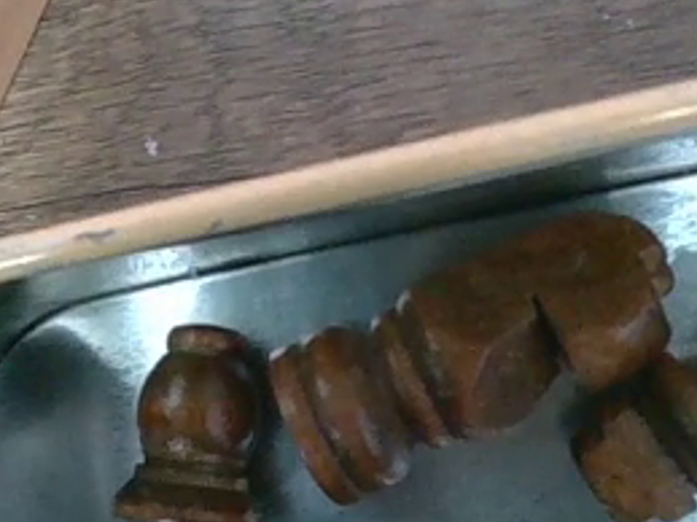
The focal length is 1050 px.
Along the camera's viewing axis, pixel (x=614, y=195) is 0.110 metres out.
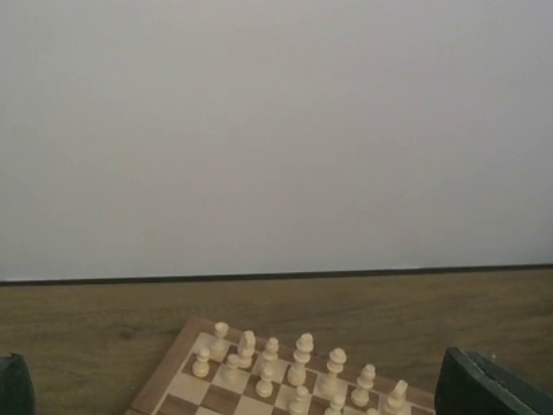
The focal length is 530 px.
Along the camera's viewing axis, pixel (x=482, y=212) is 0.831 metres out.
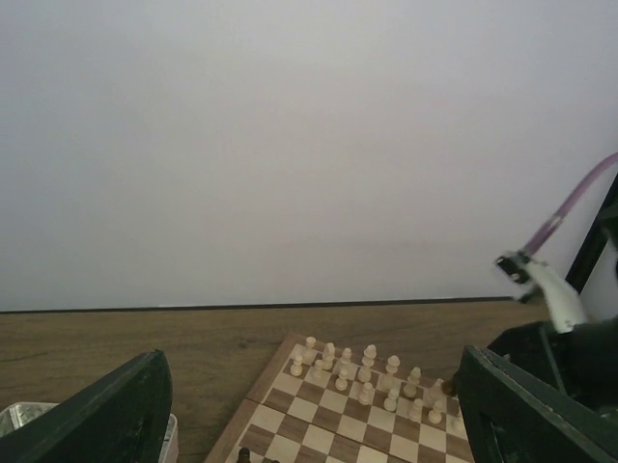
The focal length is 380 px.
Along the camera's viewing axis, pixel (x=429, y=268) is 0.769 metres out.
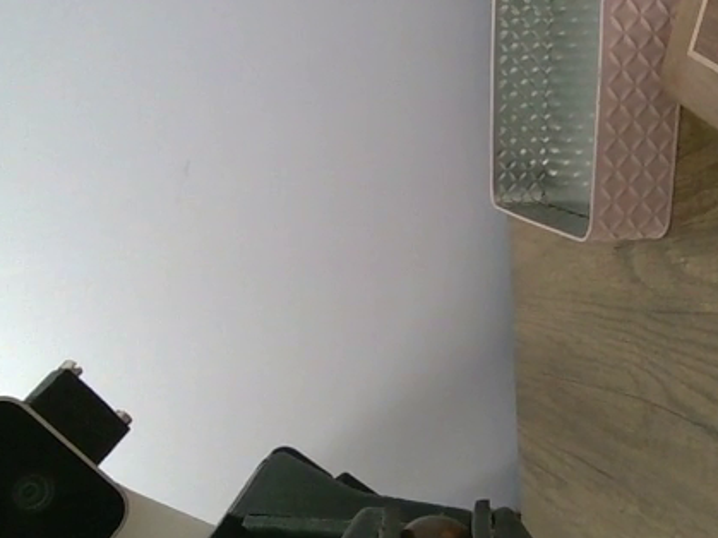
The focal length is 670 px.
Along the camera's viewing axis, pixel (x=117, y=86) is 0.649 metres out.
